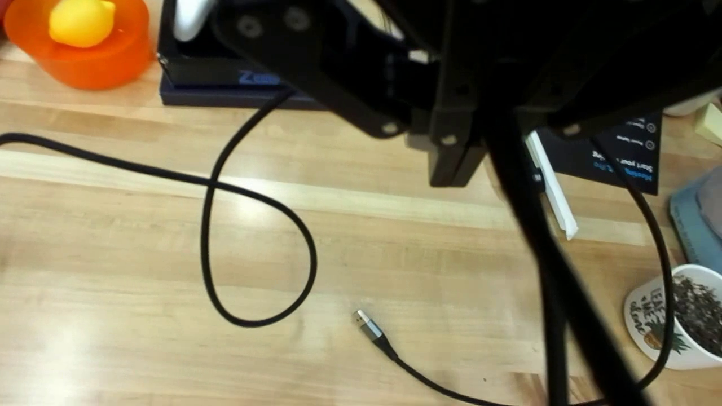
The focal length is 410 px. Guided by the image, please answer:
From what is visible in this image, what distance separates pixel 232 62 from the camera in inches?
15.23

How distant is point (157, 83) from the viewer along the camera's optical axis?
42.7cm

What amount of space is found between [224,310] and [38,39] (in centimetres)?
29.9

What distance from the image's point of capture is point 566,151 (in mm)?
456

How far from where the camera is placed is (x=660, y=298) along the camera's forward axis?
355mm

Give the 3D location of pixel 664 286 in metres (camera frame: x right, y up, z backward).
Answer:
(0.259, -0.070, -0.357)

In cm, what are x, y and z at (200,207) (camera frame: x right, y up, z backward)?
(-14.7, -0.3, -37.4)

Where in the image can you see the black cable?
[313,261]

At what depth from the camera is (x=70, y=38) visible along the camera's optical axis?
0.366 meters

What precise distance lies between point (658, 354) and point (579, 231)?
0.125 meters

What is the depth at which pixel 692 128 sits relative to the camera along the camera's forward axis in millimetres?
504

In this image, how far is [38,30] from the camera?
14.78 inches

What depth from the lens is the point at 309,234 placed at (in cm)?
37.8

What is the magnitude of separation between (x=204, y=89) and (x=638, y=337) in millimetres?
469
